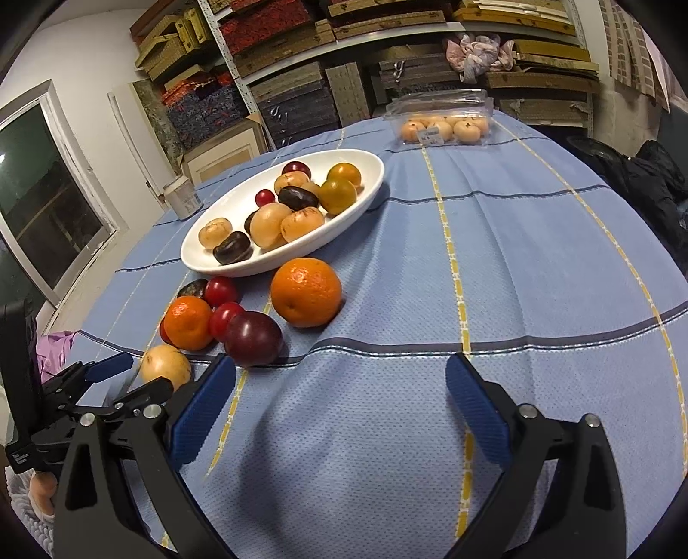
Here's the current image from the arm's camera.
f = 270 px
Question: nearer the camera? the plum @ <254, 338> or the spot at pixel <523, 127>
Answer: plum @ <254, 338>

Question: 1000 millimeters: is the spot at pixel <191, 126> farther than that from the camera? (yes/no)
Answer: yes

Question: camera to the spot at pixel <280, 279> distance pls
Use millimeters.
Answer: 170

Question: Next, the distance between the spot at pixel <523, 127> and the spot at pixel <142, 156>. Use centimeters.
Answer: 178.6

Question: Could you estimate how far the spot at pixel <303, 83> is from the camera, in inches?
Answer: 41.6

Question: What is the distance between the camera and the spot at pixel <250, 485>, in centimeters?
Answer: 11.5

